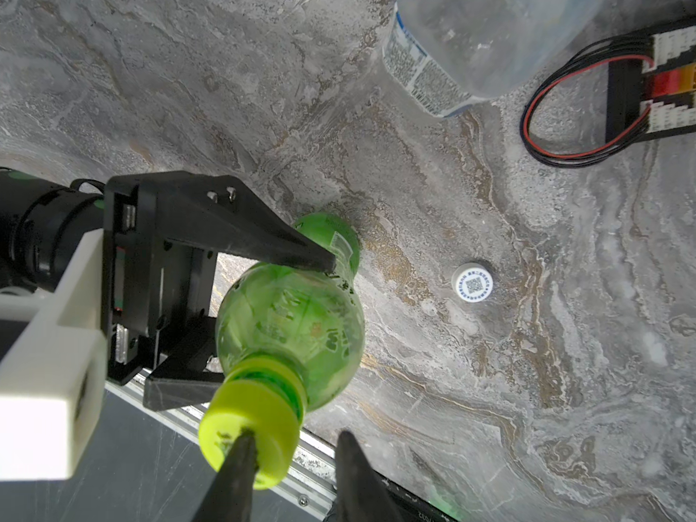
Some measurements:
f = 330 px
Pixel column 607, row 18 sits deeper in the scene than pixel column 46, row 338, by 18 centimeters.
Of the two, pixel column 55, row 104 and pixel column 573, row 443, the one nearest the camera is pixel column 55, row 104.
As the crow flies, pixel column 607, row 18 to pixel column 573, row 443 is 33 centimeters.
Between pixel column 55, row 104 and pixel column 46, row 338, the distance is 31 centimeters.
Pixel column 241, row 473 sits 7 centimeters from the camera.
